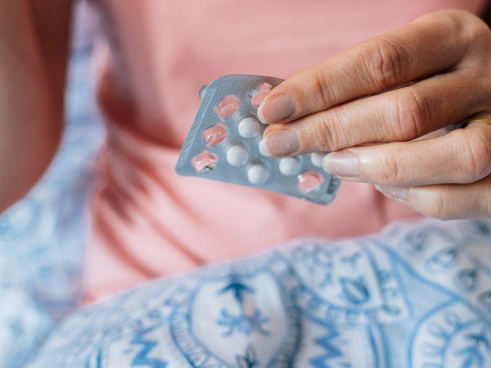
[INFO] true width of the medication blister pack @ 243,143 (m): 0.039
